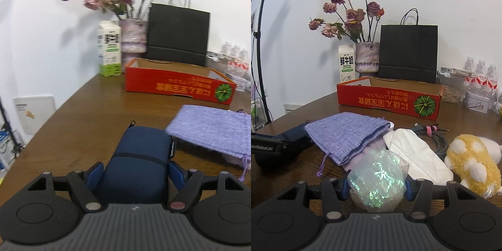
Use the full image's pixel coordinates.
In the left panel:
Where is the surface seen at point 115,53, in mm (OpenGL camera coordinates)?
(-43, 279, -509)

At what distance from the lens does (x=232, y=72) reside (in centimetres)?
54.2

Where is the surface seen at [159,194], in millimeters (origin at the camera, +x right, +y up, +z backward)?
(27, -56, -106)

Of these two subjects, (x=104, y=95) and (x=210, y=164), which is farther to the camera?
(x=104, y=95)

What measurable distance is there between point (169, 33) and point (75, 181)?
0.595 m

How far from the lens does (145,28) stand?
481 mm

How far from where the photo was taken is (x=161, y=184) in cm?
11.2

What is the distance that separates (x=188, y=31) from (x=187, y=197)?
0.605m

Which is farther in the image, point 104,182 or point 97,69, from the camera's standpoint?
point 97,69

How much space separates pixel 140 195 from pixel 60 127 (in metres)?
0.208

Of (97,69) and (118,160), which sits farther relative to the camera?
(97,69)

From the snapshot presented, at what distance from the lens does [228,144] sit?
148mm

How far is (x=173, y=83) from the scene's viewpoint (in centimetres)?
35.0

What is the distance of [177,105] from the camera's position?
330mm

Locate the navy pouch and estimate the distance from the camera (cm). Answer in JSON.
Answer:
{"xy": [138, 154], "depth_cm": 13.8}

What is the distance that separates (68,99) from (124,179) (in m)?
0.309

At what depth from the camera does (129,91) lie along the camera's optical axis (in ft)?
1.276

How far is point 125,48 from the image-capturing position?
511 mm
